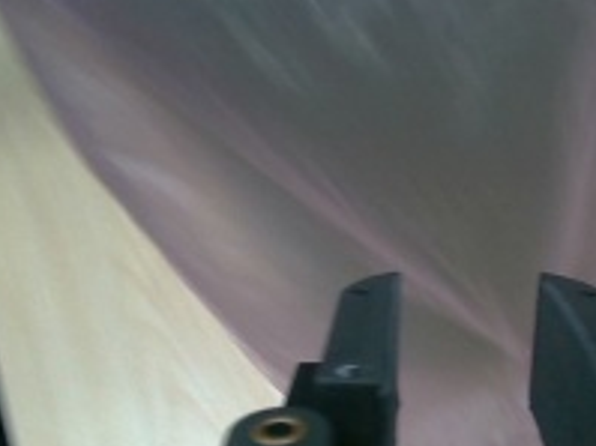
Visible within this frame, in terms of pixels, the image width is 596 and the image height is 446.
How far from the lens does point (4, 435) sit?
0.437 meters

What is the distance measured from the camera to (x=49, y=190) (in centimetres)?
39.9

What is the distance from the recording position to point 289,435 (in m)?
0.069

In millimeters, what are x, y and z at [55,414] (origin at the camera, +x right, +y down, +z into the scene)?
(-104, 84, 298)

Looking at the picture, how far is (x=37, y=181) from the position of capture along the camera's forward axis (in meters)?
0.407

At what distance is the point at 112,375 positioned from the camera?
0.303 m

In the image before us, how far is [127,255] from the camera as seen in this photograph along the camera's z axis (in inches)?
13.72

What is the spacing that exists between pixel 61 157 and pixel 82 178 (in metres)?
0.028

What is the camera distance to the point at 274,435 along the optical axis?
69 millimetres

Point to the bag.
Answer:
[489, 115]

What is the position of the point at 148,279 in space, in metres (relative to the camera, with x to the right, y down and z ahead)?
(-0.072, 0.029, 0.334)

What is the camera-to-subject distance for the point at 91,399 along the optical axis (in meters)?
0.298
